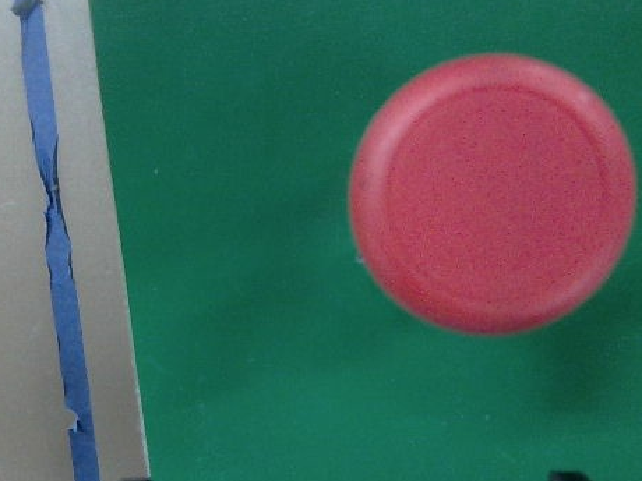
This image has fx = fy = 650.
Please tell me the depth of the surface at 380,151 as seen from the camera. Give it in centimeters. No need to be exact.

The depth is 14 centimeters.

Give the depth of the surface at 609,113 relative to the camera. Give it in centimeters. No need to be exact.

14 centimeters, roughly.

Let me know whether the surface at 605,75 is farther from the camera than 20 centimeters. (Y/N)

N

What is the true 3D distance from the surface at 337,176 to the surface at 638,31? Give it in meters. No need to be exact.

Estimated: 0.08 meters.

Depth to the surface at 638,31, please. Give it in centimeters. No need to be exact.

It's roughly 15 centimeters from the lens.

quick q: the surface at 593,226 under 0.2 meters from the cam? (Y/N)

Y

